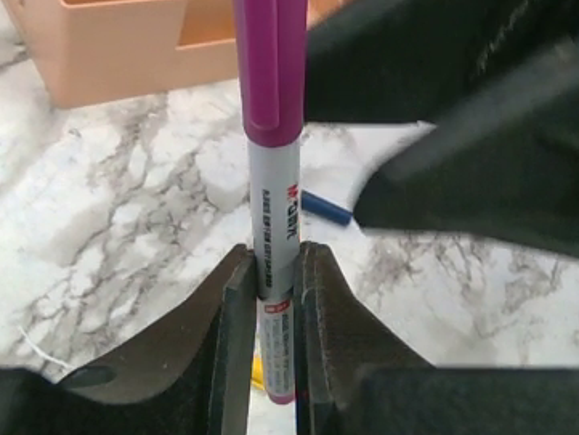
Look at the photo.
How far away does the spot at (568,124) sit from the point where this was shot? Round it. About 0.11 m
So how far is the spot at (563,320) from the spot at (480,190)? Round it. About 0.40 m
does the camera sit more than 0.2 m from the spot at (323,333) No
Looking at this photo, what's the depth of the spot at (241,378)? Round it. About 0.11 m
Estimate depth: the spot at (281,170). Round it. About 0.12 m
